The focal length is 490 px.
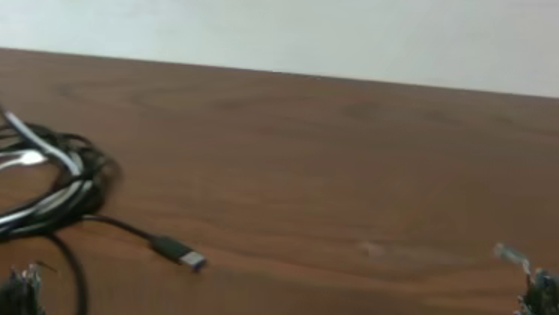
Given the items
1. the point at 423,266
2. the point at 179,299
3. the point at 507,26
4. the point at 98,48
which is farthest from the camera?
the point at 98,48

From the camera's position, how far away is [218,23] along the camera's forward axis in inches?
23.72

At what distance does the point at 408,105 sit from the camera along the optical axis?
552mm

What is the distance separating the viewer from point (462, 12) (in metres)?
0.559

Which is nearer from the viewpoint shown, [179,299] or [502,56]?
[179,299]

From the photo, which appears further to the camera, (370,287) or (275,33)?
(275,33)

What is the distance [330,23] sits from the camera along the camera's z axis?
585 millimetres

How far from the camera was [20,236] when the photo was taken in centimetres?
34.6

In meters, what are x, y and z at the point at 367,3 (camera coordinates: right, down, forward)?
(0.103, -0.180, 0.567)

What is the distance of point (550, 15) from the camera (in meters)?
0.547

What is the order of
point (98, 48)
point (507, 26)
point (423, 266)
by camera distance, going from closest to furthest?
point (423, 266) → point (507, 26) → point (98, 48)

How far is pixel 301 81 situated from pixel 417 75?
0.144 metres

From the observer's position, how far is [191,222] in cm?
36.9

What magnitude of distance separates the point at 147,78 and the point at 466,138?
0.369 m

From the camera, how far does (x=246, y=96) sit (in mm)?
556

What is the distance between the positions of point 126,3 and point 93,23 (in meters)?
0.057

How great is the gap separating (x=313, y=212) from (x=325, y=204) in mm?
14

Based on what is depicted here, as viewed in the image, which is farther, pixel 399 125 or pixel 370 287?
pixel 399 125

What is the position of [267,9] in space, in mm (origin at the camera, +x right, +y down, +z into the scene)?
(-15, -179, 585)

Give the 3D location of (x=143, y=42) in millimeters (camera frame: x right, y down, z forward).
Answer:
(-179, -150, 630)

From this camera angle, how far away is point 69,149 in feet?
1.320

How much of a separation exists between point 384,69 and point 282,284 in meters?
0.368

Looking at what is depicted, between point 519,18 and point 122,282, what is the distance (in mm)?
505
